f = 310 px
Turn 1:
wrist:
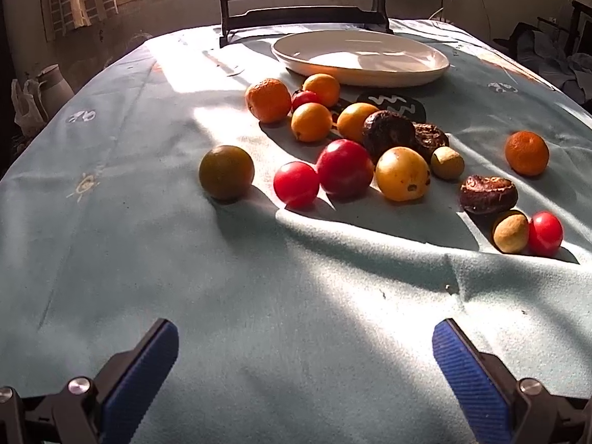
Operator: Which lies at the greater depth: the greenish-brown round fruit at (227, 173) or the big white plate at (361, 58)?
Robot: Of the greenish-brown round fruit at (227, 173) and the big white plate at (361, 58), the one with the larger depth is the big white plate.
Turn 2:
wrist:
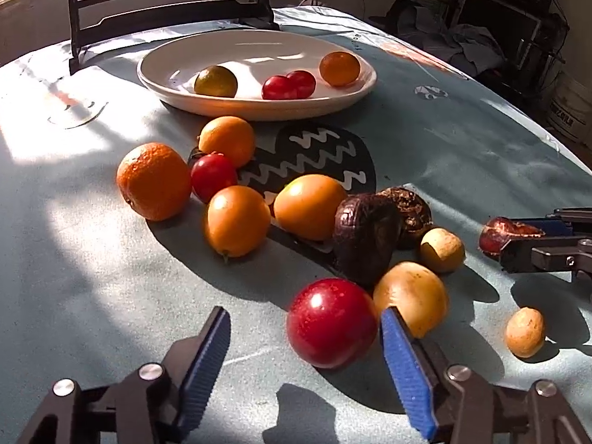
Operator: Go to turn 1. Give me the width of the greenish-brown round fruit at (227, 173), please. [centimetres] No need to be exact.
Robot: For the greenish-brown round fruit at (227, 173), the width is 4 cm.
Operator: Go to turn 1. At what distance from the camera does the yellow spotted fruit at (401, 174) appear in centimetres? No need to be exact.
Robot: The yellow spotted fruit at (401, 174) sits 19 cm from the camera.
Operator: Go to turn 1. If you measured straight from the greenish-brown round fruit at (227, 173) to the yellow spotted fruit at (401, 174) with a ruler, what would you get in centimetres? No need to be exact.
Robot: Taking depth into account, the greenish-brown round fruit at (227, 173) and the yellow spotted fruit at (401, 174) are 11 cm apart.
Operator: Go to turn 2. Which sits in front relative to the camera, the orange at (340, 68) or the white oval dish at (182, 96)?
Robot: When the orange at (340, 68) and the white oval dish at (182, 96) are compared by distance to the camera, the closer is the white oval dish.
